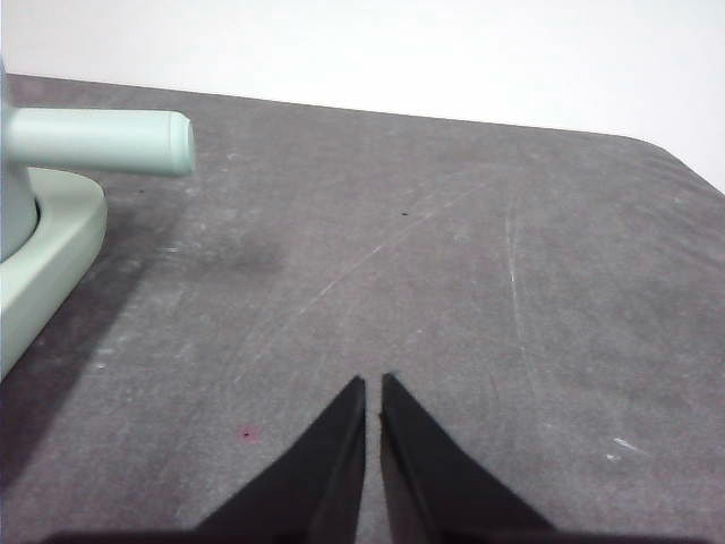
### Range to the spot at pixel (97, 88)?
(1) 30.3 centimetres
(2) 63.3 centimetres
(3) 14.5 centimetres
2

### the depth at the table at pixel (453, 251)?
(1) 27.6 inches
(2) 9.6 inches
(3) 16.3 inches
3

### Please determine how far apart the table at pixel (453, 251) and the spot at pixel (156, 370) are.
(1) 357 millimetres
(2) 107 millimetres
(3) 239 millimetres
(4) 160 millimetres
3

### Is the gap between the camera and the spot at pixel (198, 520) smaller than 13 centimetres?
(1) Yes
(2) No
2

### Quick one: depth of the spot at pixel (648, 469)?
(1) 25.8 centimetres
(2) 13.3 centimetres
1

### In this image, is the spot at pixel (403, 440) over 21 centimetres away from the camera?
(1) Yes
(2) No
2

